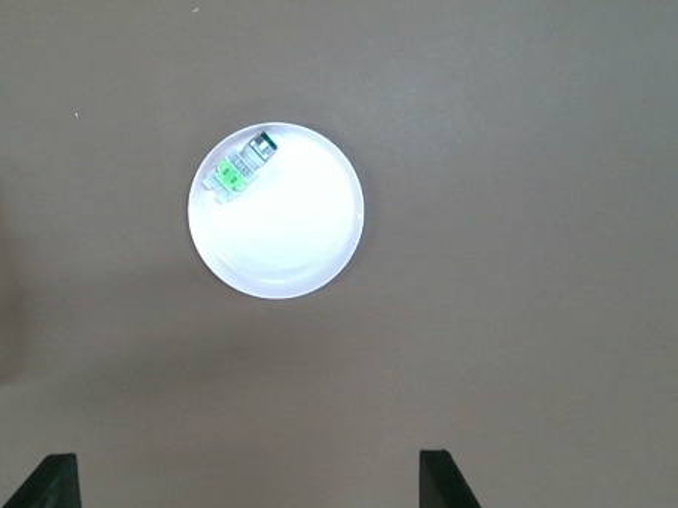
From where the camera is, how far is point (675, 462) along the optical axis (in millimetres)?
679

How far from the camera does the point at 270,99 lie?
23.72 inches

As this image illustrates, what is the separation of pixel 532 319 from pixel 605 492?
0.222 meters

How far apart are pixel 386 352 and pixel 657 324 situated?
0.971ft

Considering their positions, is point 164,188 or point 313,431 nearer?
point 164,188

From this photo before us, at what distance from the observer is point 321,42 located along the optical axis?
23.54 inches

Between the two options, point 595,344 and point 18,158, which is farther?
point 595,344

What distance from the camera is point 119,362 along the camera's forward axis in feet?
2.067

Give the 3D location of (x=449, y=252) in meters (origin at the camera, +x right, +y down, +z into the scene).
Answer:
(0.117, -0.002, 0.634)

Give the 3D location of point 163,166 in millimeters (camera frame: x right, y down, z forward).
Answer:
(-189, -94, 605)

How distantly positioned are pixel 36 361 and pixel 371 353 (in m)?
0.379

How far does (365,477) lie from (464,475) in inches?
4.39

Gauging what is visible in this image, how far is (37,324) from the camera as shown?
619 millimetres

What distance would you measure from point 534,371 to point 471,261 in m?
0.143

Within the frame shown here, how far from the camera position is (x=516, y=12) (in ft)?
1.986

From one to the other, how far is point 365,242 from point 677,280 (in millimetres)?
339

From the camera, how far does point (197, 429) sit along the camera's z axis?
0.645 m

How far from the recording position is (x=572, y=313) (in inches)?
25.58

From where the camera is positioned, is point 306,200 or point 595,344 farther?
point 595,344

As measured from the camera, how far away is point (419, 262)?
634mm

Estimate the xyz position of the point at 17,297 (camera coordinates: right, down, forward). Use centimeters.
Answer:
(-36.0, 4.8, 61.4)
